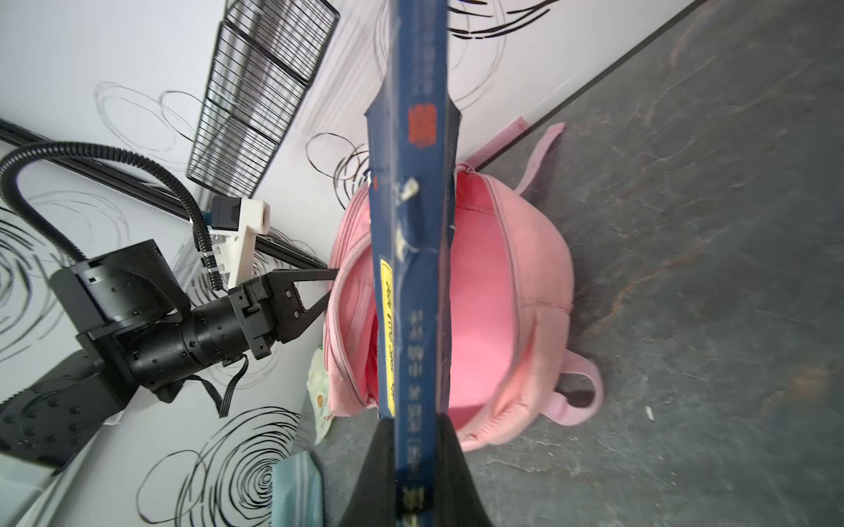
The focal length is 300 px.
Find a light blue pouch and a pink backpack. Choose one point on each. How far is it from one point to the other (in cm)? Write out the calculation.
Light blue pouch: at (297, 478), depth ~ 55.2 cm
Pink backpack: at (511, 258), depth ~ 22.5 cm
Gap in the image plane ~ 48.2 cm
Depth gap = 55.2 - 22.5 = 32.7 cm
Straight-line distance = sqrt(gap in the image plane**2 + depth gap**2) = sqrt(48.2**2 + 32.7**2) = 58.2 cm
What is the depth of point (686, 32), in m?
0.324
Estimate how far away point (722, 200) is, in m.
0.242
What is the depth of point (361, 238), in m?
0.265
